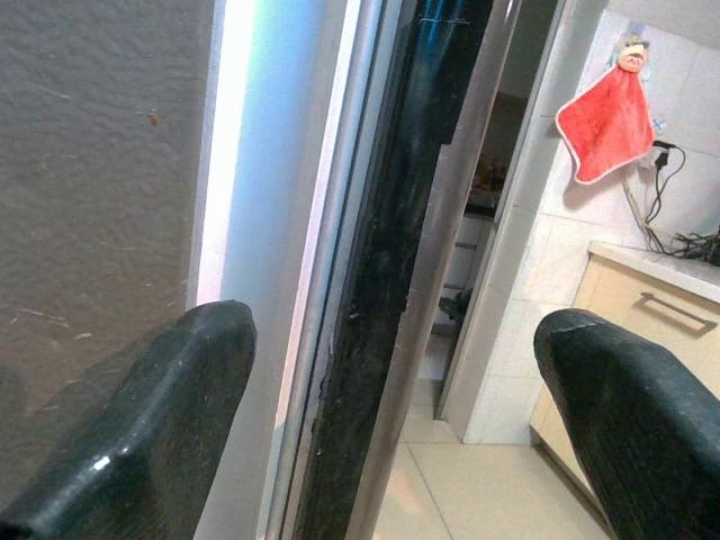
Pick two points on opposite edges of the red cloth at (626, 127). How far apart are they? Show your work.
True size ≈ 21.7 cm
Endpoints: (588, 88), (649, 150)
Size in pixels = √((649 - 588)² + (150 - 88)²) = 87 px
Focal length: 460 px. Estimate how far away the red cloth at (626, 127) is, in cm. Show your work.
Distance = focal length × true size / size in pixels = 460 × 21.7 / 87 = 114.7 cm
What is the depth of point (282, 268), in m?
0.11
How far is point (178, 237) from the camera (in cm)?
10.3
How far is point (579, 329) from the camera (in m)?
0.09
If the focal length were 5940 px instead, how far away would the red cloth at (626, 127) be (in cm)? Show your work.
Distance = focal length × true size / size in pixels = 5940 × 21.7 / 87 = 1481.6 cm
